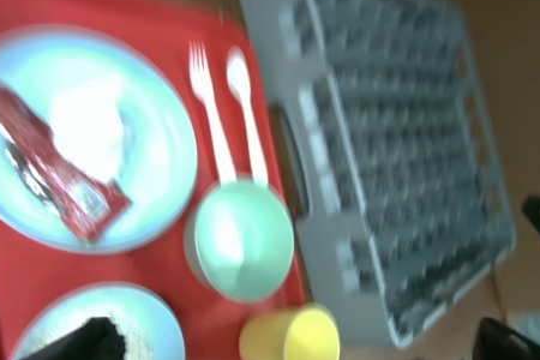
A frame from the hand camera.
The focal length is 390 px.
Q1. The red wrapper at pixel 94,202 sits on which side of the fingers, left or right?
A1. Left

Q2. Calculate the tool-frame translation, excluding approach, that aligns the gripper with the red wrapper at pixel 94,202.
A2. 6.7 inches left; 2.8 inches down

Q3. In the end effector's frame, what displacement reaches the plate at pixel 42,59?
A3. 8.2 inches left; 1.4 inches up; 10.3 inches forward

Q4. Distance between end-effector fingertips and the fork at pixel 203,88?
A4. 14.7 inches

